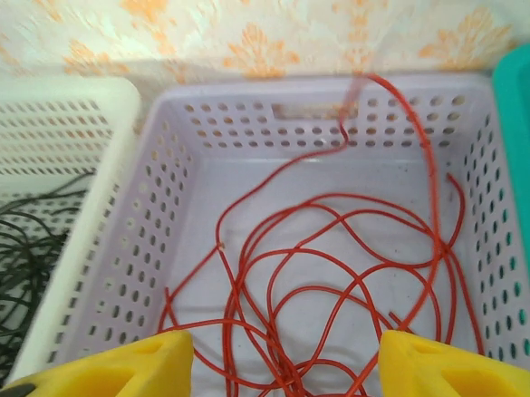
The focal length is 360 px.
Input: How far are the fingers' ends from the white basket near (x=59, y=127)? Give it in millimeters. A rough figure will do.
Output: The white basket near (x=59, y=127) is 314 millimeters away.
